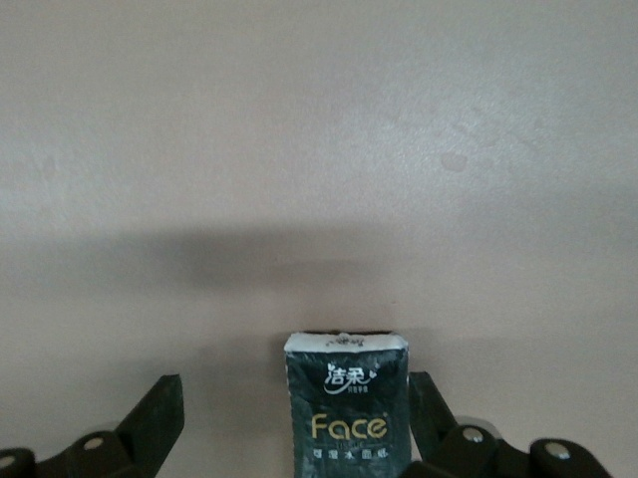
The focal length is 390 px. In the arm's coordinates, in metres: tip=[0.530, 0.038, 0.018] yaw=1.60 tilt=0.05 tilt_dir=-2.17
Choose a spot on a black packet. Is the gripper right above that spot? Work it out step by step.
Black packet: pixel (346, 408)
Going straight down, the gripper lands at: (296, 380)
Error right in the picture ≈ 0.022 m
Error up in the picture ≈ -0.011 m
Picture right, in the arm's axes = (cos(yaw), sin(yaw)) = (cos(1.60), sin(1.60)) = (-0.029, 1.000)
Picture up, in the arm's axes = (-sin(yaw), cos(yaw)) = (-1.000, -0.029)
Move = error right · picture right + error up · picture up = 0.022 · (-0.029, 1.000) + (-0.011) · (-1.000, -0.029) = (0.010, 0.022) m
Target = tip + move = (0.530, 0.038) + (0.010, 0.022) = (0.540, 0.060) m
Length of the move = √(0.010² + 0.022²) = 0.024 m
Lined up (within 0.02 m)? 0.024 ≥ 0.02, so no
